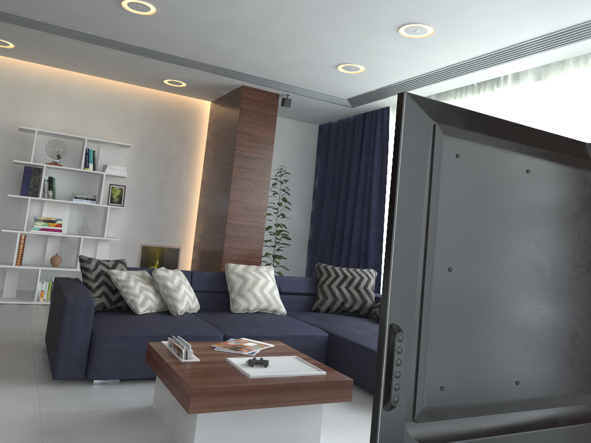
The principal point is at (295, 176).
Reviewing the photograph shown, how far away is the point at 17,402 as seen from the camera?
2.63 metres

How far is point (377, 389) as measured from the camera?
902 millimetres

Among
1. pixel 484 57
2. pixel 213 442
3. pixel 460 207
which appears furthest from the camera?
pixel 484 57

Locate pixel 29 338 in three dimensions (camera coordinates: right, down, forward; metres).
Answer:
(-2.05, 1.25, 3.92)

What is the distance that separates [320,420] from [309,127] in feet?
16.7

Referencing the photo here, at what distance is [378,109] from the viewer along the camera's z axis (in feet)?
19.9

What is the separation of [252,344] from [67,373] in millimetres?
1092

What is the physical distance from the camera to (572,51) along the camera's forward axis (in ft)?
12.5

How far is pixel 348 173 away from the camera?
6461 mm

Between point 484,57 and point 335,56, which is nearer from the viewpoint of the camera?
point 484,57

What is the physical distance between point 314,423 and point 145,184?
4335mm

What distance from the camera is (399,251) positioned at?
36.3 inches

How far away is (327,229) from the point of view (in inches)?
264

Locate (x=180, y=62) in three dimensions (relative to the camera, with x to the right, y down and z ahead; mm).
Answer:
(-1122, -1112, 4994)

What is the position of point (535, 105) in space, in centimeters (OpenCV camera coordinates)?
(207, -61, 439)

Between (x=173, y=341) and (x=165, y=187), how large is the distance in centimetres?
381

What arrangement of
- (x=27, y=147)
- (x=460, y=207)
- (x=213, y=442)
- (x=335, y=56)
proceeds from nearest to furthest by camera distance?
(x=460, y=207) < (x=213, y=442) < (x=335, y=56) < (x=27, y=147)

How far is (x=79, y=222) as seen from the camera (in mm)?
5800

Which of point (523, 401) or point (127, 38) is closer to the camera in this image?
point (523, 401)

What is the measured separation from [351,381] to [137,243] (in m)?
4.25

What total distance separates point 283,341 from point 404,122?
2926 millimetres

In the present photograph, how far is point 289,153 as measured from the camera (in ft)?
23.0

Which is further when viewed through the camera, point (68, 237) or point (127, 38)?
point (68, 237)
